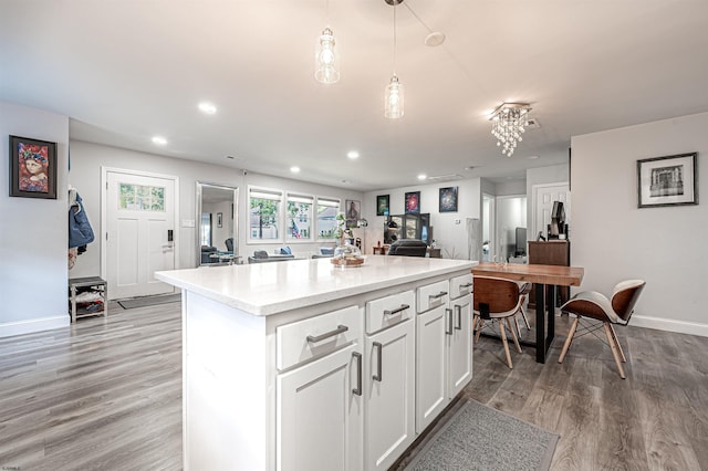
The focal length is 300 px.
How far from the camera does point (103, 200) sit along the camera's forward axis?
4590mm

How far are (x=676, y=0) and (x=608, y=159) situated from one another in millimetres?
2630

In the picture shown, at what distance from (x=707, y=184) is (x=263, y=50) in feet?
15.5

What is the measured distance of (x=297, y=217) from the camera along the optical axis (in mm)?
7453

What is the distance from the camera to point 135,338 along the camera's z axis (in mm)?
3027

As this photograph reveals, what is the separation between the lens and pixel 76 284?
367 cm

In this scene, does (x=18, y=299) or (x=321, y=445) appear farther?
(x=18, y=299)

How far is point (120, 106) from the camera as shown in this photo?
3113 mm

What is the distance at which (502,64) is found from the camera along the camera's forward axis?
7.55 feet

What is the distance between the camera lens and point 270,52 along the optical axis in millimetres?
2166

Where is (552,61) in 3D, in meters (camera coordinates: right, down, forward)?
(1.51, -1.33, 2.25)

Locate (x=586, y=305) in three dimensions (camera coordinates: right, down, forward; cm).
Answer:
(191, 57, 242)

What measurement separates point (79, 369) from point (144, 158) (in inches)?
149

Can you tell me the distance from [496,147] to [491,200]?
355 centimetres

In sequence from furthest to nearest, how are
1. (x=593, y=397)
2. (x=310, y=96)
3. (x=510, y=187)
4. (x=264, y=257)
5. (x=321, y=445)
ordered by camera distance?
(x=510, y=187) > (x=264, y=257) > (x=310, y=96) > (x=593, y=397) > (x=321, y=445)

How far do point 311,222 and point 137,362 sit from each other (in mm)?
5535

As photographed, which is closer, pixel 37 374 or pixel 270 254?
pixel 37 374

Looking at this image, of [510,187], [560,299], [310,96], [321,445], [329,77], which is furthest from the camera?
[510,187]

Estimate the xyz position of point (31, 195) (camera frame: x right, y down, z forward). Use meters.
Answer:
(-3.53, -0.44, 3.24)

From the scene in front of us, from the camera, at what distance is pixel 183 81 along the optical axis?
101 inches

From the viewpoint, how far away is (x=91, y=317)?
150 inches

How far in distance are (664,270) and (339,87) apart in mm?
4231

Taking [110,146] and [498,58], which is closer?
[498,58]
